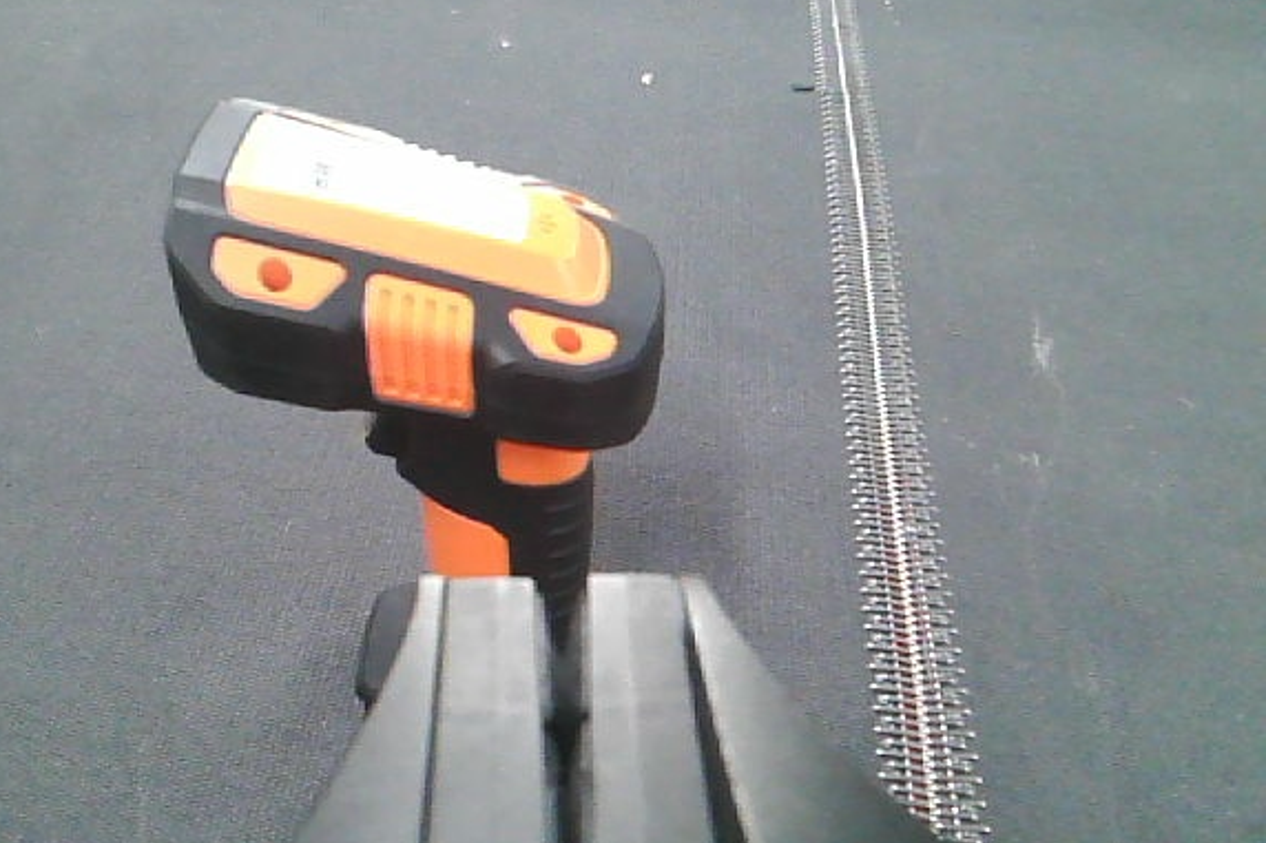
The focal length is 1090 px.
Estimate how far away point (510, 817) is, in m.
0.080
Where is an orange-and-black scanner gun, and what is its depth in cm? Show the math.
Location: (472, 304)
Edge pixels: (169, 255), (634, 434)
Apparent span = sqrt((634 - 169)**2 + (434 - 255)**2) = 498 px
Physical span ~ 9.7 cm
Distance from the camera = focal length * physical span / apparent span = 1090 * 9.7 / 498 = 21.2 cm
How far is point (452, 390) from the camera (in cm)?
21.7
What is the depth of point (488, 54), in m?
0.641
